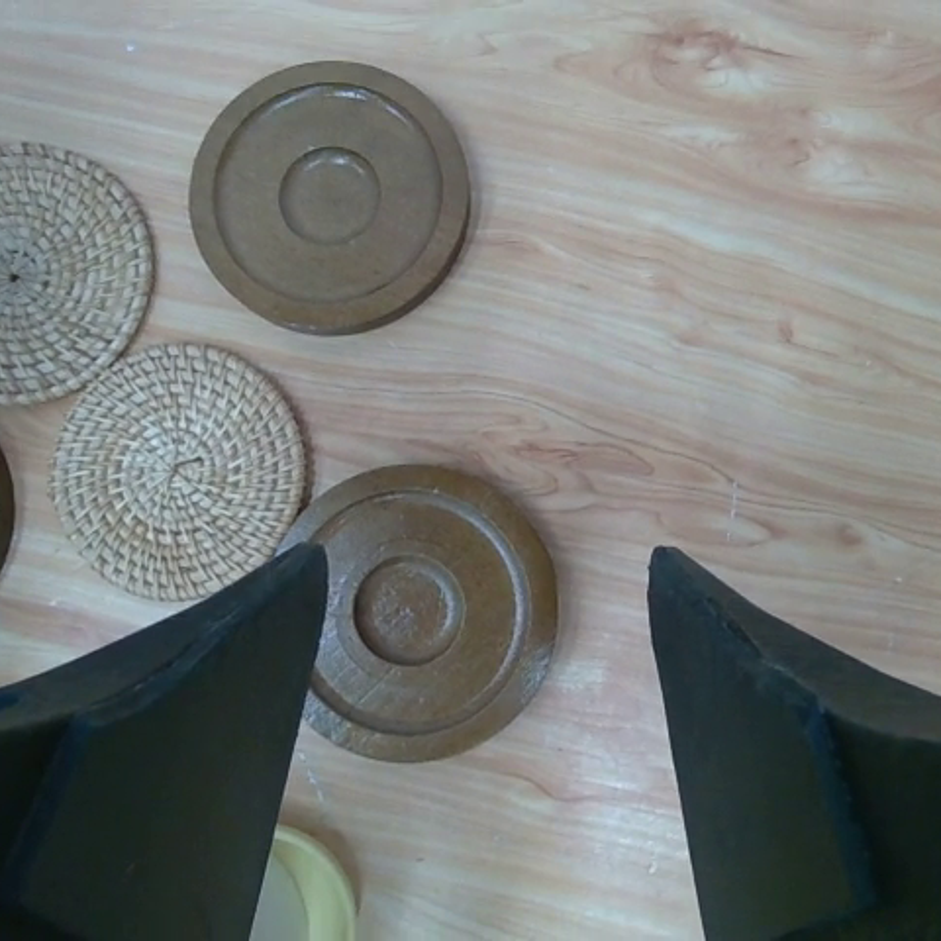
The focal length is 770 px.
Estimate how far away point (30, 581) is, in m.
0.292
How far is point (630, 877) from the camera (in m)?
0.282
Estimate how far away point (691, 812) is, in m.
0.114
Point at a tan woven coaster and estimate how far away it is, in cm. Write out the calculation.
Position in the image: (24, 246)
Opposite edges: (24, 144), (24, 402)
Size in the image = 402 - 144 = 258 px
True size ≈ 10.6 cm
Distance from the camera = focal length * true size / size in the image = 770 * 10.6 / 258 = 31.6 cm
